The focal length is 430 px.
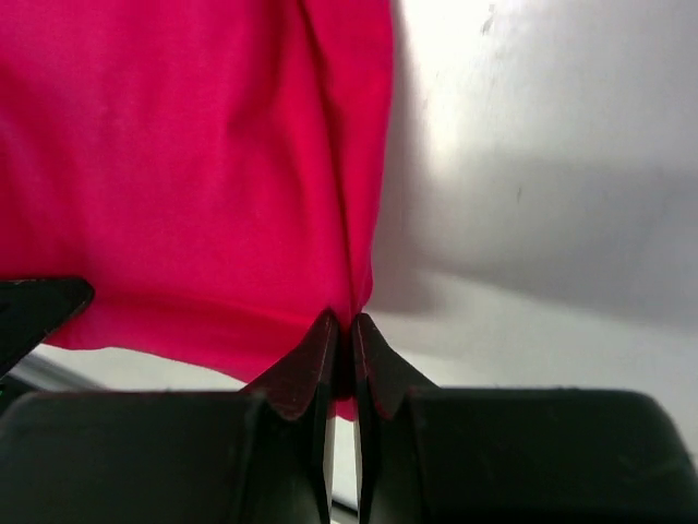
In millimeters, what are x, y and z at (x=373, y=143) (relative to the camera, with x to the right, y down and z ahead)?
(9, -40, 146)

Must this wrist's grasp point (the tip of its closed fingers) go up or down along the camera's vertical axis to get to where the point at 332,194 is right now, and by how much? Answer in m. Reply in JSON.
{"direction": "up", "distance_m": 0.042}

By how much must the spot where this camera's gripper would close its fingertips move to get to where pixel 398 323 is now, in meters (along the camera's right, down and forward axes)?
(0.026, 0.009, 0.043)

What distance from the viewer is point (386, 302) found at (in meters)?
0.189

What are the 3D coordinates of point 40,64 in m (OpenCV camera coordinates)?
(-0.125, -0.080, 0.173)

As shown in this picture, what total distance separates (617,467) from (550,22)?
0.412 ft

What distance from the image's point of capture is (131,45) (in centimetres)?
15.4

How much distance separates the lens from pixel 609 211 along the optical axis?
0.439 ft

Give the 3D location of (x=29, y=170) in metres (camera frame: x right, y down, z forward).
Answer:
(-0.151, -0.043, 0.202)

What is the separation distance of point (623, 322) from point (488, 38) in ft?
0.345

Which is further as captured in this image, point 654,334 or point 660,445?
point 654,334

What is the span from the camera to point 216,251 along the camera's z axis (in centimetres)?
18.5

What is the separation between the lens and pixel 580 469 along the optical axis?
2.9 centimetres

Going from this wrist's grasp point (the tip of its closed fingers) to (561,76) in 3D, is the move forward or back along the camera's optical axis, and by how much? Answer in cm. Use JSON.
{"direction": "back", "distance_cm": 2.7}

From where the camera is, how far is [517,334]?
6.63 inches

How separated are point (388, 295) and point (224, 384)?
0.497 ft

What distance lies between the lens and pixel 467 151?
144mm

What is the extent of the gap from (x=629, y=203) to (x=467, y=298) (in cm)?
6.5

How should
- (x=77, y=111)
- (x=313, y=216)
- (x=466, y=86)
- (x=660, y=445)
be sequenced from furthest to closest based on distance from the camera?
(x=77, y=111)
(x=313, y=216)
(x=466, y=86)
(x=660, y=445)

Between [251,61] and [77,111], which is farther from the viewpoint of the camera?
[77,111]

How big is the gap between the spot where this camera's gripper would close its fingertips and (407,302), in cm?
4.6

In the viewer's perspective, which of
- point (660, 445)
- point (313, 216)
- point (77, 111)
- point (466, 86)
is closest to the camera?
point (660, 445)

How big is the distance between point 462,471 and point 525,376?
164mm

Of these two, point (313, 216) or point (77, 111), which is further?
point (77, 111)

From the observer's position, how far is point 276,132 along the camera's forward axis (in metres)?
0.154

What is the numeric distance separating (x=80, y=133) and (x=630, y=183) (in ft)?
0.692

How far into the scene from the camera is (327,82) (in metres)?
0.142
